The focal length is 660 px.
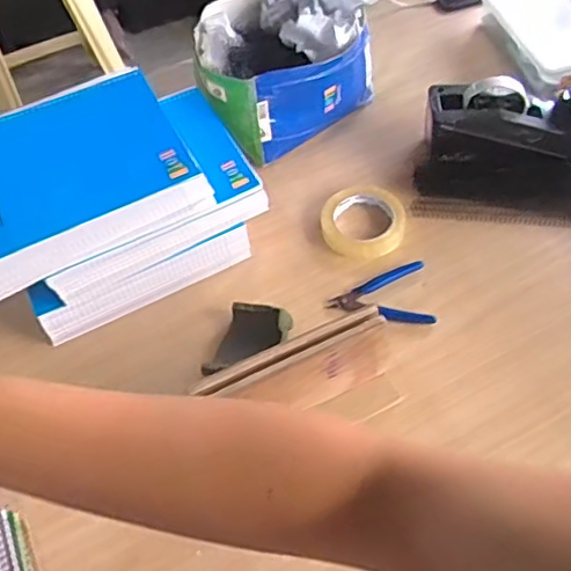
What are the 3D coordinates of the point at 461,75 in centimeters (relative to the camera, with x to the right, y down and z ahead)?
(28.7, -34.3, 103.6)

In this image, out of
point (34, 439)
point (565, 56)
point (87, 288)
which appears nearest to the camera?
point (34, 439)

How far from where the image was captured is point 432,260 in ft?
2.631

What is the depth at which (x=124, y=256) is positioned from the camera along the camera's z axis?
76.2cm

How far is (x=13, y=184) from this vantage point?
0.722 meters

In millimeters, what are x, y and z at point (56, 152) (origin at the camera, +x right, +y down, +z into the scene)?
(-251, -148, 745)

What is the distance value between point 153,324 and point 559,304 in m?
0.504

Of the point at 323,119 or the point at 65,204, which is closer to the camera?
the point at 65,204

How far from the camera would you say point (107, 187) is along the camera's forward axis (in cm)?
70.7

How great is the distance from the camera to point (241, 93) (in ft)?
2.771

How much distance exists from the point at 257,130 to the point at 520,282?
401 millimetres

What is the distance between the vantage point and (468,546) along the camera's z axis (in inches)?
10.11

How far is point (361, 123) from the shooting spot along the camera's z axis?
3.360ft

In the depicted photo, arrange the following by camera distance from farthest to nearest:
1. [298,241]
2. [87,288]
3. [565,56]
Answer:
[565,56] > [298,241] > [87,288]

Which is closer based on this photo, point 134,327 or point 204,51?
point 134,327

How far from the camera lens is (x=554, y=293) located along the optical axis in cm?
80.4

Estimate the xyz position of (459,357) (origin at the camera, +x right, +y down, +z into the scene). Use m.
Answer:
(0.202, 0.083, 0.752)

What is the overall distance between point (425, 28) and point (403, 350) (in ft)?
2.324

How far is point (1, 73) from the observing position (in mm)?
2185

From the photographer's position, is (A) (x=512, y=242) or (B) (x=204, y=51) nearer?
(A) (x=512, y=242)

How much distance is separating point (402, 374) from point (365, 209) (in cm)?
25.0

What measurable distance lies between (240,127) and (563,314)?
485mm

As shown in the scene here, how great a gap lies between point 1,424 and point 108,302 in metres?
0.504
